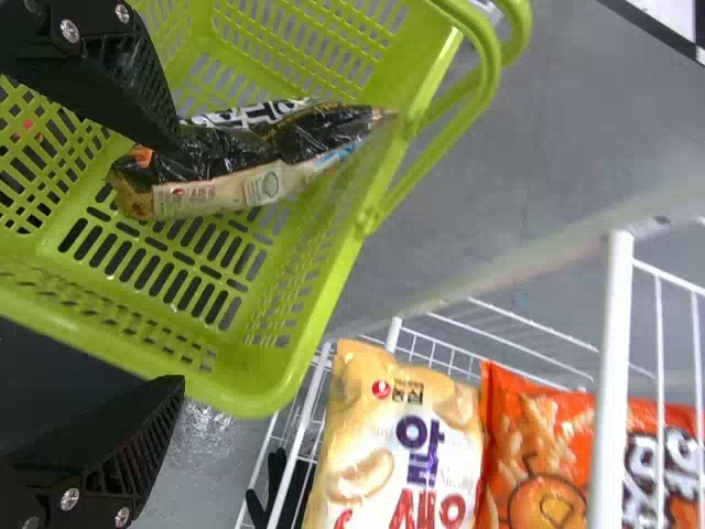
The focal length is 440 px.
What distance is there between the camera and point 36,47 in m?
0.09

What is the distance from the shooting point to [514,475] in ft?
1.25

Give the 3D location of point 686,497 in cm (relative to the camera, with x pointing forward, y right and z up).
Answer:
(33.5, 25.5, -18.3)

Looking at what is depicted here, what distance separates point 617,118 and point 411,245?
113.9 centimetres

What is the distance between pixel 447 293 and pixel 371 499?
17.3 centimetres

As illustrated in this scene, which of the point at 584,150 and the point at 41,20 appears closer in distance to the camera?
the point at 41,20

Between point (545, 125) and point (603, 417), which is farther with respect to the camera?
point (545, 125)

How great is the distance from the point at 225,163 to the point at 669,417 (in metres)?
0.40

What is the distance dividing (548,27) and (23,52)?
208.7cm

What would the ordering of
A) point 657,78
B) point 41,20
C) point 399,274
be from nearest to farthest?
point 41,20 < point 399,274 < point 657,78

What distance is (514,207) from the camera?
1457mm

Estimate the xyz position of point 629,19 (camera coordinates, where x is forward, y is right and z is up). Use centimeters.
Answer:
(196.4, 124.3, 111.2)

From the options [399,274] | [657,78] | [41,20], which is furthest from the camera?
[657,78]

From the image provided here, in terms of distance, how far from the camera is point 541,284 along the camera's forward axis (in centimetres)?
141.5

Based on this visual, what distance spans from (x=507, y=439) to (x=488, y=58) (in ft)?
1.10

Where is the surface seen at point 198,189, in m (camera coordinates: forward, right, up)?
(0.282, -0.103, 0.048)

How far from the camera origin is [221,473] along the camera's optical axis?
37.71 inches

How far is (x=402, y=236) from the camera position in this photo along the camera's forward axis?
1296 mm

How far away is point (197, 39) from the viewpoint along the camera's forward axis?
14.37 inches

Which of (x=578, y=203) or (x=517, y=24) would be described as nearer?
(x=517, y=24)

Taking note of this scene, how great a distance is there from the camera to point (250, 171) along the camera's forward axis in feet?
0.95

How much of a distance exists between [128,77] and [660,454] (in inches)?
16.70

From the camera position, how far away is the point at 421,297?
0.41 m
